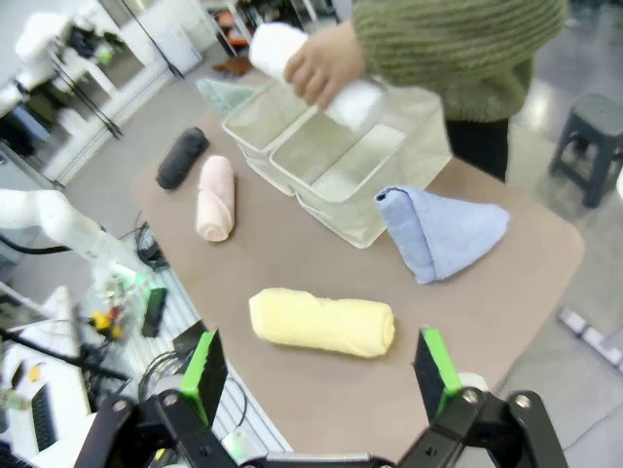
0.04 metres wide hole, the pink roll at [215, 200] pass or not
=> no
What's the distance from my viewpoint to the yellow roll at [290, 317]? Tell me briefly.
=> Around 0.540 metres.
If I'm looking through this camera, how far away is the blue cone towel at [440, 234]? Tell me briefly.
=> About 0.483 metres from the camera.
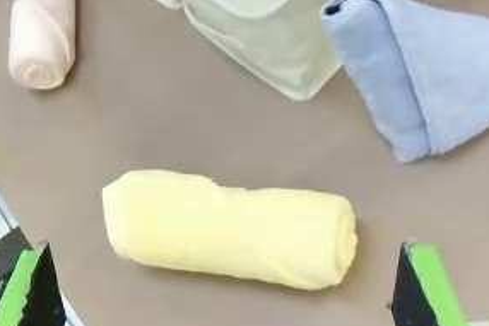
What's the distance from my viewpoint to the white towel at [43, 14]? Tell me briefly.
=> Around 0.765 metres.
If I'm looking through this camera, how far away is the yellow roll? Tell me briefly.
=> About 0.542 metres from the camera.
